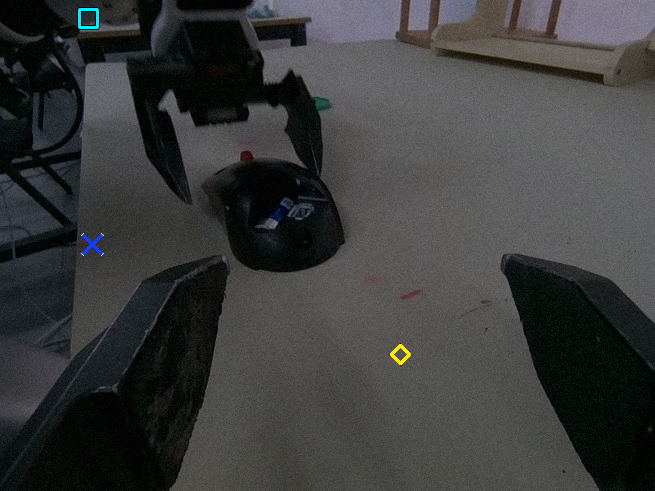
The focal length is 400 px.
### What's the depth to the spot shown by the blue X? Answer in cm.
22.5

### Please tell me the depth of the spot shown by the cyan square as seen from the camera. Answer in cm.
28.7

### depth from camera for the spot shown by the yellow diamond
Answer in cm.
15.5

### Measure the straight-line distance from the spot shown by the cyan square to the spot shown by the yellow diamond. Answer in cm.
31.6

